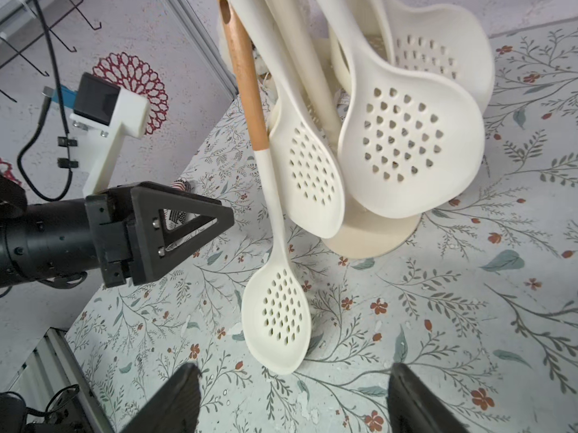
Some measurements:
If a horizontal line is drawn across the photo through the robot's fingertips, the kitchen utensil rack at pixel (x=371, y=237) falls above it.
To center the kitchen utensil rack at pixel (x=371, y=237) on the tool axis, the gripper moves 0.094 m to the right and 0.076 m down.
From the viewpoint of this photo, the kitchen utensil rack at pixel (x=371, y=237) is 0.336 m away.
